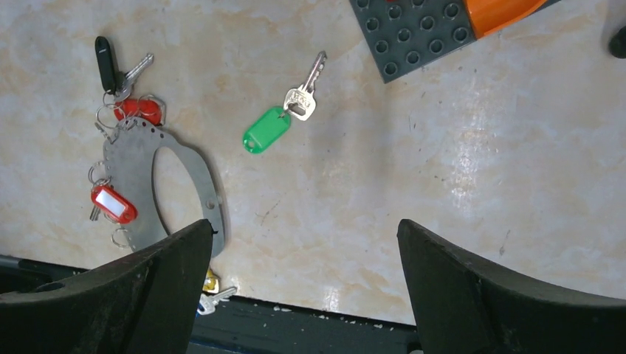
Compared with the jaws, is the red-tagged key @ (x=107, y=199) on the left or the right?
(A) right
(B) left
B

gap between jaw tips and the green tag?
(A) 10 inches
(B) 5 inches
B

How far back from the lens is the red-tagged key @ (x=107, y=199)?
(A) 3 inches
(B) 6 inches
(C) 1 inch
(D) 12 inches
D

